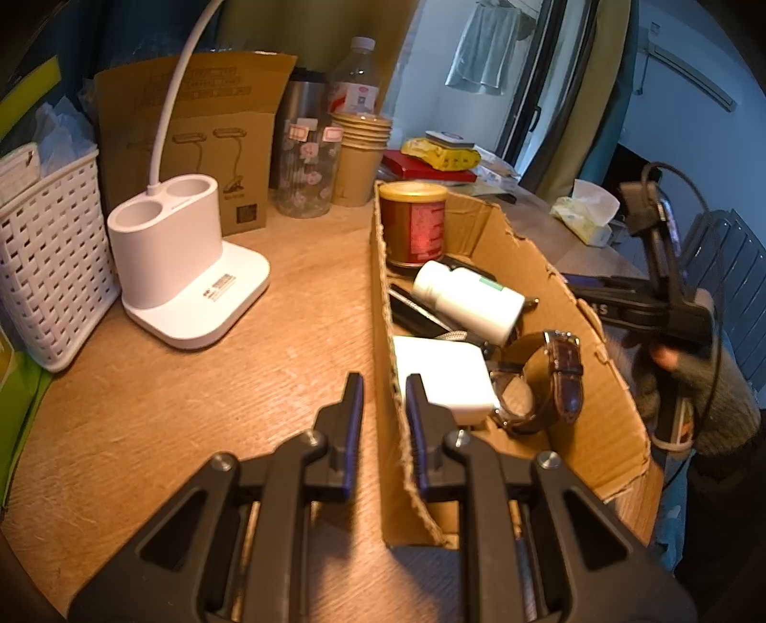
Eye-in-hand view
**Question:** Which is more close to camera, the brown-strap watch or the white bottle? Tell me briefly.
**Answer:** The brown-strap watch is closest.

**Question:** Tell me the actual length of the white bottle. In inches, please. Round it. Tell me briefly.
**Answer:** close to 3 in

